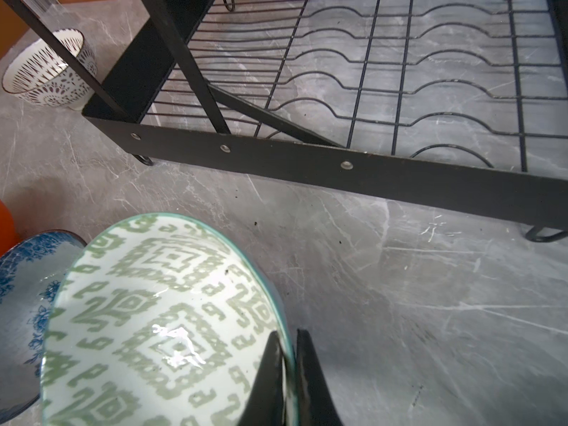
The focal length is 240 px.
Question: Estimate how far from the lens the spot at (60, 52) is. Tell me briefly.
Answer: 155mm, roughly.

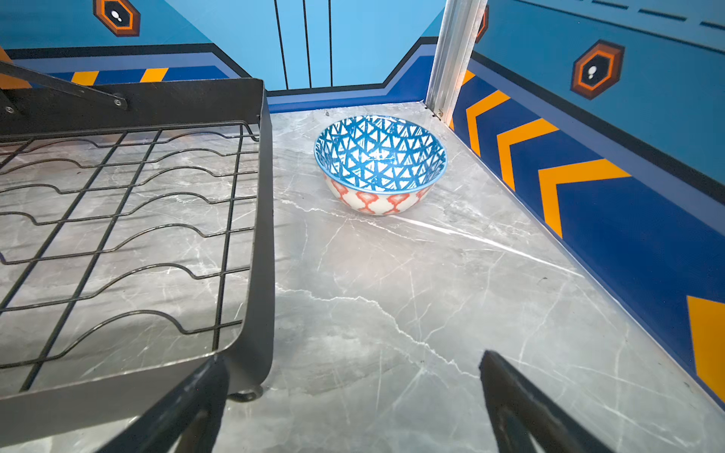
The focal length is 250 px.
Question: Estimate how far from the lens the spot at (410, 37) is. Tell me briefly.
Answer: 405mm, roughly.

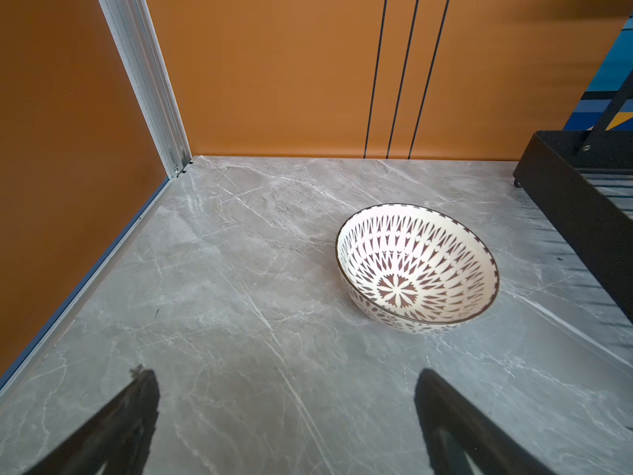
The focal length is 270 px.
Question: Estimate how far from the lens the spot at (566, 350) is. Tell me briefly.
Answer: 226mm, roughly.

